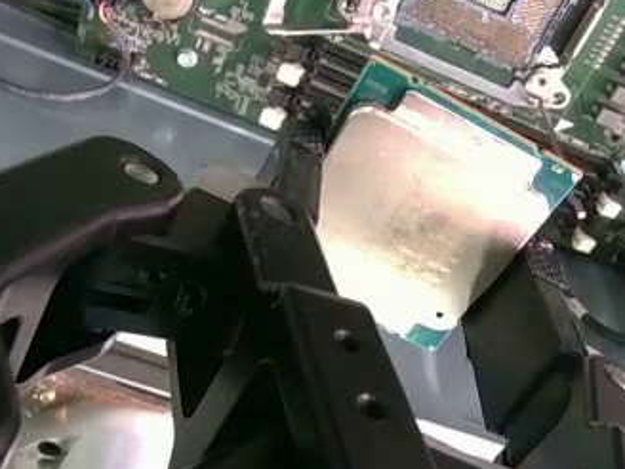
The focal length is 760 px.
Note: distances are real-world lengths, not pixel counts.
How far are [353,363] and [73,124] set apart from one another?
8.77 inches

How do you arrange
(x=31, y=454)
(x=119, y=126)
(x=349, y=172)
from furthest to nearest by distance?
(x=31, y=454) > (x=119, y=126) > (x=349, y=172)

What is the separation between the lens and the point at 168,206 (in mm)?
106

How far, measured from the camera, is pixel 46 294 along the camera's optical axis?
9.2 centimetres

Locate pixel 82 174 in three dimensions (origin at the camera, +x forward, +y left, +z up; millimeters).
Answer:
(101, 30, 8)

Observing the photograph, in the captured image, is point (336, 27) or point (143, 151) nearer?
point (143, 151)

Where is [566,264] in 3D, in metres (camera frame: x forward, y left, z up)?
(0.341, -0.117, -0.014)

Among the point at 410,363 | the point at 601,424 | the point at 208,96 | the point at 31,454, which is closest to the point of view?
the point at 601,424

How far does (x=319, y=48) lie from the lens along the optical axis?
30.2 cm

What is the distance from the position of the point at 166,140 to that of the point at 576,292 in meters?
0.186

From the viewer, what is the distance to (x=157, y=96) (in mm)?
318

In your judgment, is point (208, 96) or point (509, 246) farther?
point (208, 96)

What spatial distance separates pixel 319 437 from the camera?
7.3cm

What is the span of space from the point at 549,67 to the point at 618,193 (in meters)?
0.061

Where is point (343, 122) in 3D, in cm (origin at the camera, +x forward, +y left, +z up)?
(13.7, -0.6, 2.0)

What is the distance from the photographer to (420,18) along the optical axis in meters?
0.293

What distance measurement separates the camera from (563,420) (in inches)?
4.45

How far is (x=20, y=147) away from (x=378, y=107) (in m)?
0.162

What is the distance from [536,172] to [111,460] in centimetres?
35.3

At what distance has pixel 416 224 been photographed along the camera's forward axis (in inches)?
5.69

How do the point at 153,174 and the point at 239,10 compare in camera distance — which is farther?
the point at 239,10

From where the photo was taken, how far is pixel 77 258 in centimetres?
9.3

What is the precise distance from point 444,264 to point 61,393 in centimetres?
36.0
